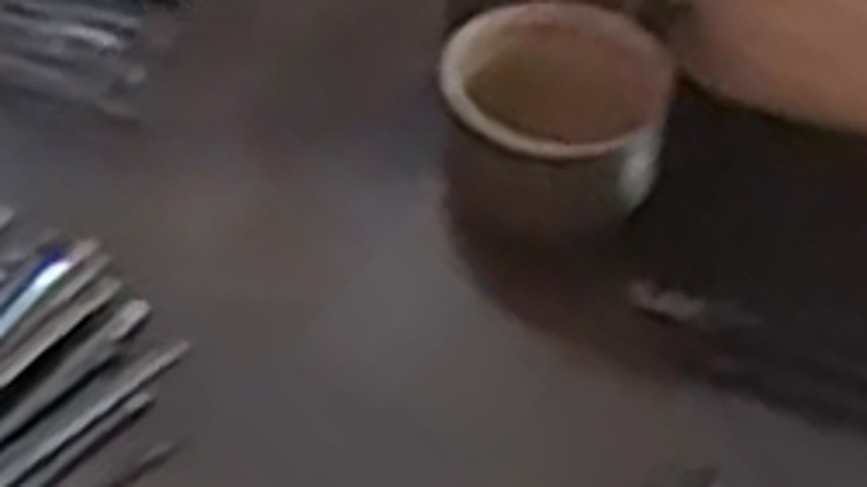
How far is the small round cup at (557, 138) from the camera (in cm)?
61.2
